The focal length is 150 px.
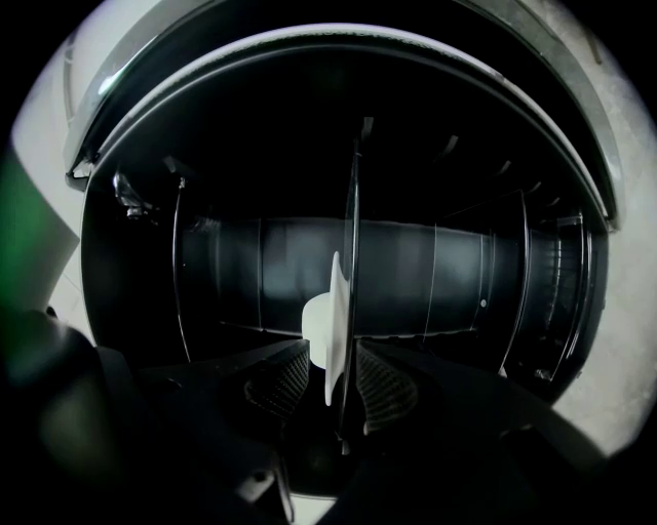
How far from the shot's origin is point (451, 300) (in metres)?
0.353

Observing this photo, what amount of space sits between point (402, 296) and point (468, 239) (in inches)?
9.70

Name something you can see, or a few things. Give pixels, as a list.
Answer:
- plate (331,339)
- food (313,313)

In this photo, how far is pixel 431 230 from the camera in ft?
1.114

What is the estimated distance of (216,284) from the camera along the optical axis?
1.237 feet

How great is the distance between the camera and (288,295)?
375 millimetres

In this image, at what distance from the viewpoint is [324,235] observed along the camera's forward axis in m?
0.356

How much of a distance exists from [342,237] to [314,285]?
5.19 inches

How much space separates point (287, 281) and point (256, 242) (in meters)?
0.128

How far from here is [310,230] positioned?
0.357 metres

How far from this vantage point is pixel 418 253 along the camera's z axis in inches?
13.65

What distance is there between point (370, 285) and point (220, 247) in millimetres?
406

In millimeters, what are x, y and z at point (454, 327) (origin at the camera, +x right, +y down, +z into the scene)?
(358, 187, 357)

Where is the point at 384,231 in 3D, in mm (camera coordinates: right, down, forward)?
(127, -74, 346)

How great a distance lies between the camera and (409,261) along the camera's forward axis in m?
0.350
